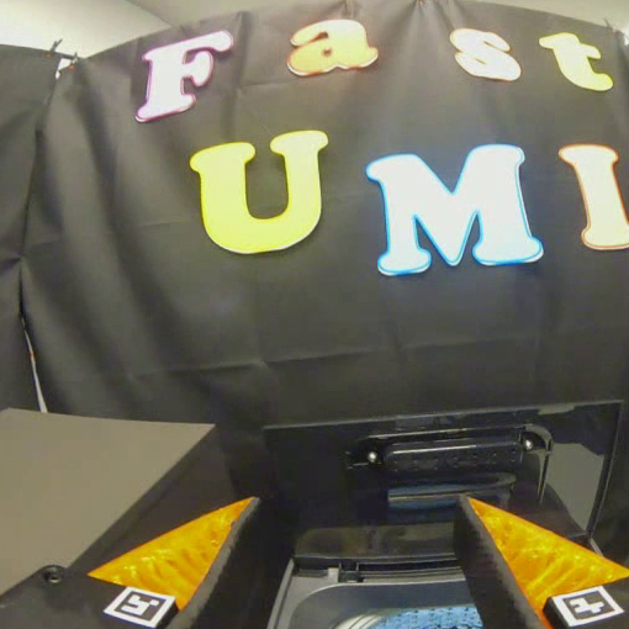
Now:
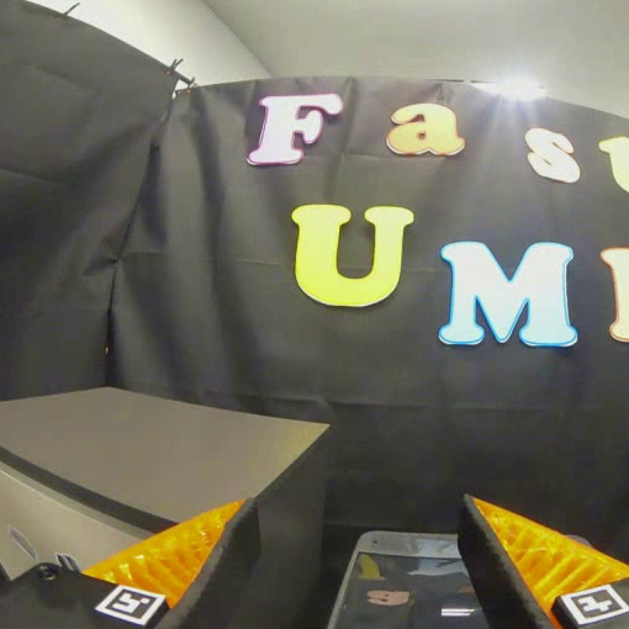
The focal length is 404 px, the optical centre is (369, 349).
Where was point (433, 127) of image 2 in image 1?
[339, 42]
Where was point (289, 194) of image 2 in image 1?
[185, 143]
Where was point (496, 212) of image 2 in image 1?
[426, 120]
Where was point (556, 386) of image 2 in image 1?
[526, 309]
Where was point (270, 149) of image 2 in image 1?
[159, 101]
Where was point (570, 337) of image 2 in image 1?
[534, 250]
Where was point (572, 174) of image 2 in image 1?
[512, 72]
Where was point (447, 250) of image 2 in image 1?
[373, 169]
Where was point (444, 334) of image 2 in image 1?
[384, 265]
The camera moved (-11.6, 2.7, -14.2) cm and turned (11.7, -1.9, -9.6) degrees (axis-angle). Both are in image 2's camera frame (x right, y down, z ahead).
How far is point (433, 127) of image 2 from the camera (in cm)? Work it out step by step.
Match in image 1: (339, 42)
Lens distortion: too large to triangulate
Estimated depth ≈ 109.1 cm
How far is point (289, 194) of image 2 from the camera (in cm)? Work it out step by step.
Match in image 1: (185, 143)
Lens distortion: too large to triangulate
Estimated depth ≈ 108.0 cm
